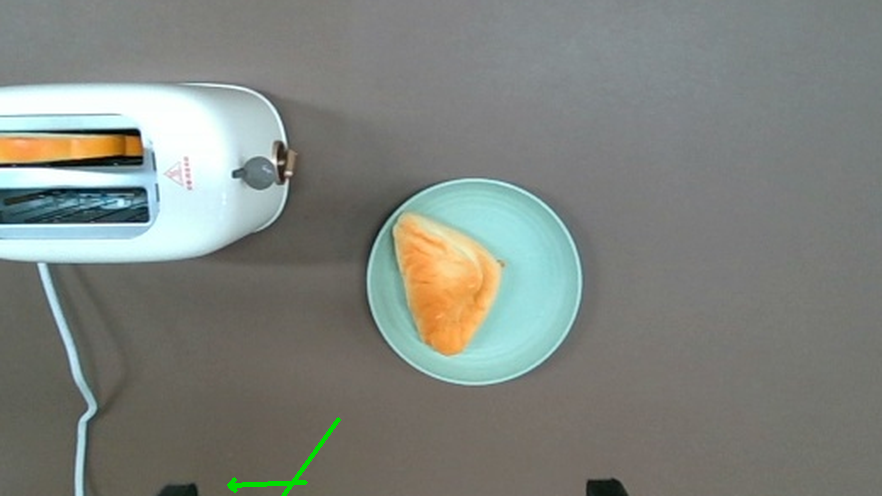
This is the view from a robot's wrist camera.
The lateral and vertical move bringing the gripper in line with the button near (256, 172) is 12.8 centimeters left and 6.9 centimeters up.
